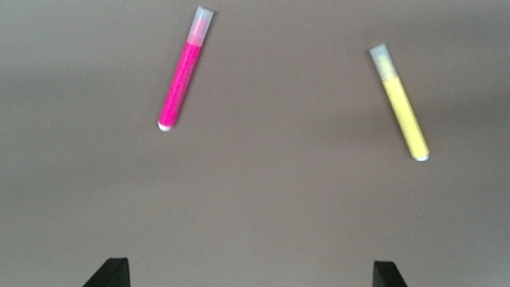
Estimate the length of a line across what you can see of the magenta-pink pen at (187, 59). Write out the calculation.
Real size: about 13.4 cm
Opposite edges: (163, 131), (205, 8)
Size in pixels = sqrt((205 - 163)^2 + (131 - 8)^2) = 130 px
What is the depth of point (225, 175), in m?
0.459
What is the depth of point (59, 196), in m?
0.474
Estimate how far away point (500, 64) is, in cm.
40.9
